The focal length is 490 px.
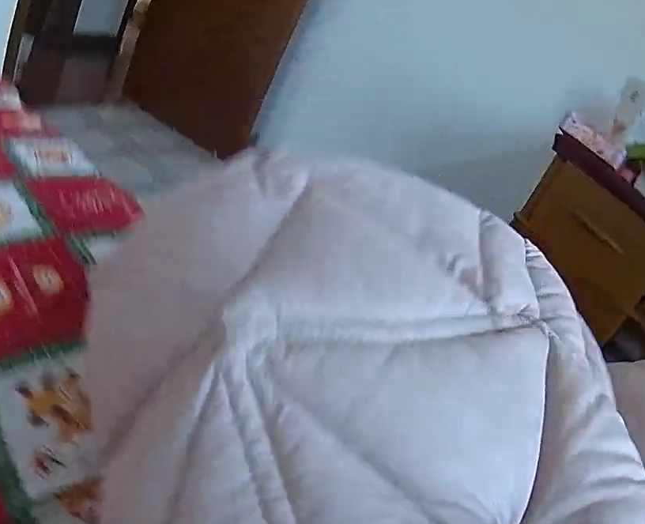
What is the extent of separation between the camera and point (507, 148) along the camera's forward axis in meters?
1.463

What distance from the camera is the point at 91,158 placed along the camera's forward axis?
5.427 ft

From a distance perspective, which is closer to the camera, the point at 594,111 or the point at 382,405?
the point at 382,405

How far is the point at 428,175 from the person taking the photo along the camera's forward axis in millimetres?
1648

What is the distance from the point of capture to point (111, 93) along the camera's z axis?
2.369m

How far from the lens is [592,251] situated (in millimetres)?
879

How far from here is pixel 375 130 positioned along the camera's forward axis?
5.708ft

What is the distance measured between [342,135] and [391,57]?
1.194 feet

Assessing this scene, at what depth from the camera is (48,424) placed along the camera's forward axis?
192 mm

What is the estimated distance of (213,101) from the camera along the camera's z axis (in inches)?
80.29

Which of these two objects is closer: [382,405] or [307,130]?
[382,405]

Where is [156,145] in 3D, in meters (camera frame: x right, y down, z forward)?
(-0.685, -0.527, 1.953)

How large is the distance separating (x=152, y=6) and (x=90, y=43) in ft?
4.460

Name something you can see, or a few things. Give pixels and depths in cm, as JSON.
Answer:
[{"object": "wooden dresser", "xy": [628, 267], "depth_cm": 83.9}, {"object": "pale quilted padded coat", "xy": [327, 417], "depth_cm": 11.5}]

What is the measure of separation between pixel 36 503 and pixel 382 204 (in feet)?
0.609

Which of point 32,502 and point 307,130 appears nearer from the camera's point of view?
point 32,502

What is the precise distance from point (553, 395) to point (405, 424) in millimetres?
58

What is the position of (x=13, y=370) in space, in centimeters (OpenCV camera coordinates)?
(-15.7, 4.6, 20.7)
